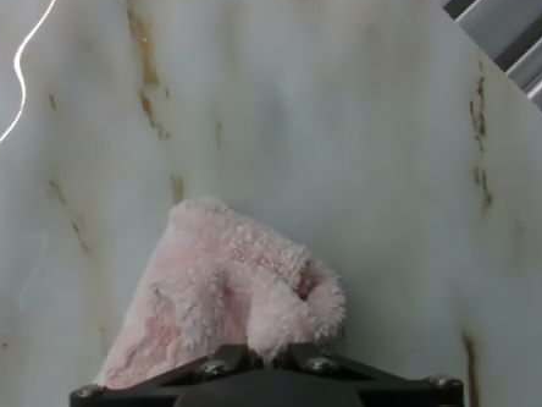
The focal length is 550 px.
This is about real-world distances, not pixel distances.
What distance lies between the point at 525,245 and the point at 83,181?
23.7cm

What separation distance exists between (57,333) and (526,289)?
24.8cm

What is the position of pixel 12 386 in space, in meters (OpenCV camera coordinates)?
(-0.132, 0.094, 0.287)

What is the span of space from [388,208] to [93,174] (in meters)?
0.16

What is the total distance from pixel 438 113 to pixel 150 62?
15.4cm

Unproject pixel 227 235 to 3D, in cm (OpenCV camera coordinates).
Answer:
(-1.7, 1.2, 21.6)

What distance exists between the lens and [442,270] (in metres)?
0.29

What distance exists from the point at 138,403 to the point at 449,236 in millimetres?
220

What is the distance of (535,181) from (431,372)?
11.6 cm

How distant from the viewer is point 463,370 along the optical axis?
0.971 ft

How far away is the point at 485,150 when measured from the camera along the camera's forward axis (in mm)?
295

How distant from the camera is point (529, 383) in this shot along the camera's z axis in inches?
11.70

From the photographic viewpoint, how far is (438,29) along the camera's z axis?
29.3cm

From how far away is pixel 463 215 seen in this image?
0.968ft

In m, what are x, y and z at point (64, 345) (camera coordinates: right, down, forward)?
(-0.107, 0.073, 0.288)

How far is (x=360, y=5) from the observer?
0.29m

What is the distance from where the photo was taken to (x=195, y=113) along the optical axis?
289 millimetres

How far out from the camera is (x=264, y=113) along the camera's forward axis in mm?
290
